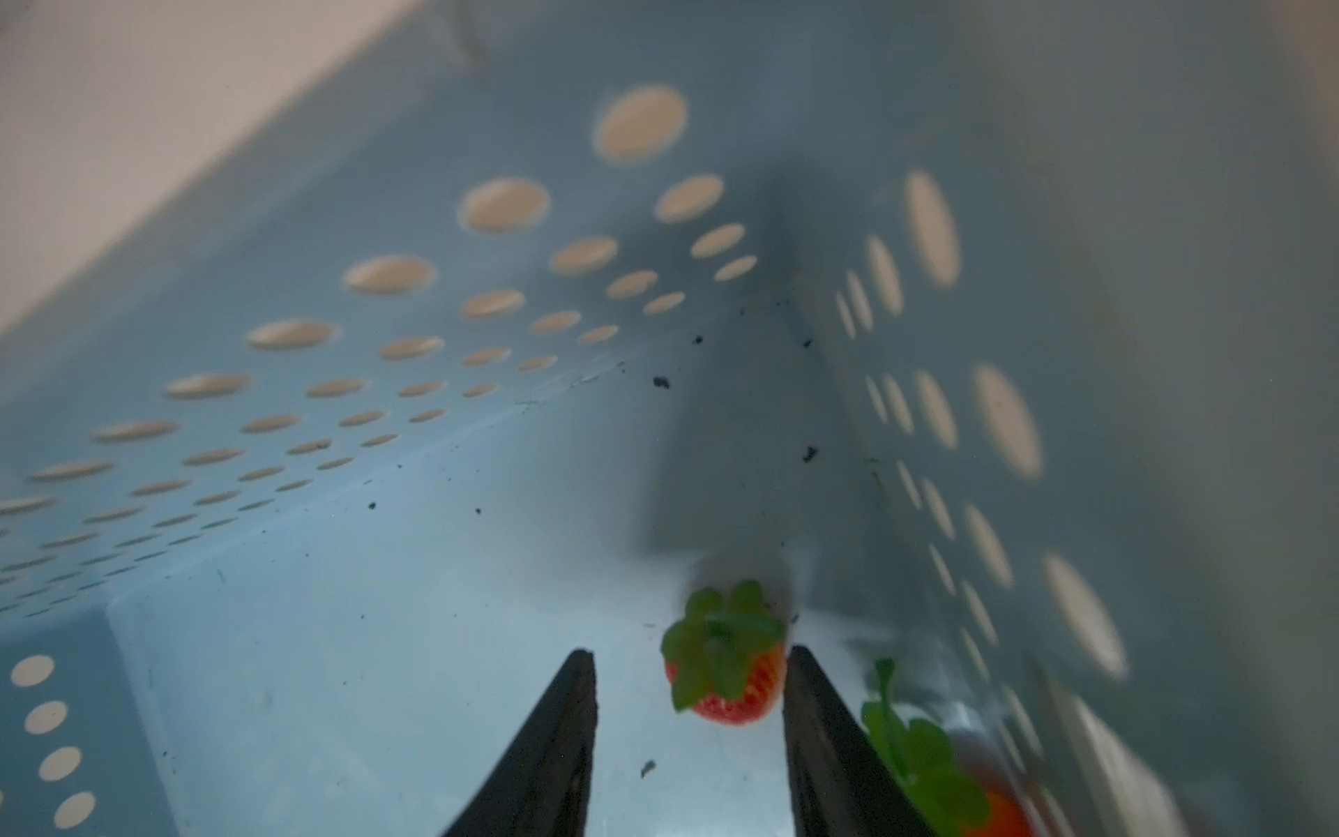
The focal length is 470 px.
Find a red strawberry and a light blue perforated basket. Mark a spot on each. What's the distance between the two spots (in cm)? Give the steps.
Red strawberry: at (722, 646), depth ≈ 11.0 cm
Light blue perforated basket: at (309, 573), depth ≈ 14.6 cm
Difference in the image plane ≈ 12.5 cm
Depth difference = 14.6 - 11.0 = 3.6 cm
Total distance = √(difference in the image plane² + depth difference²) = √(12.5² + 3.6²) = 13.0 cm
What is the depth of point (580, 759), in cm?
8.3
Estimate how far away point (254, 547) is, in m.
0.150
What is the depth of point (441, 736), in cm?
13.6
